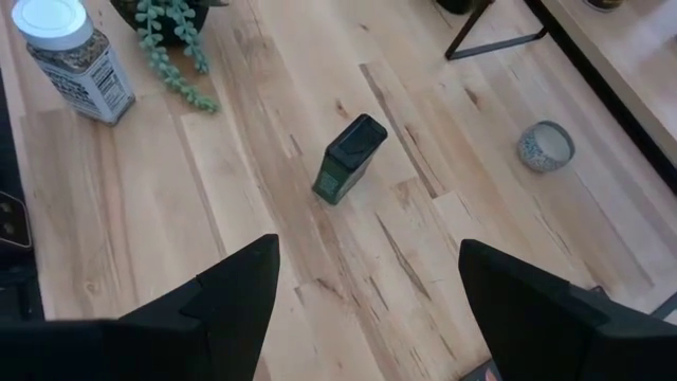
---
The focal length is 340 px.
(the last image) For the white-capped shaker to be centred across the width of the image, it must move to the right.
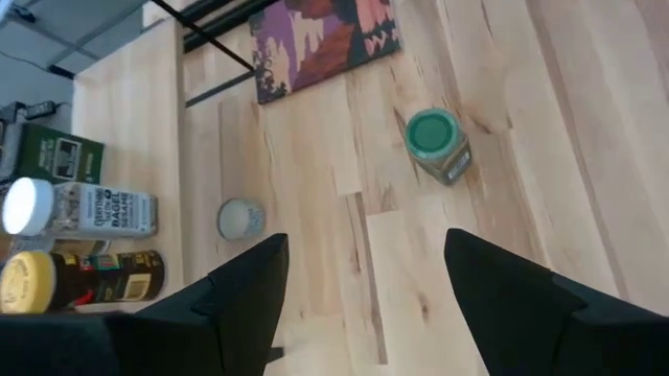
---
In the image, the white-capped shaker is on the left.
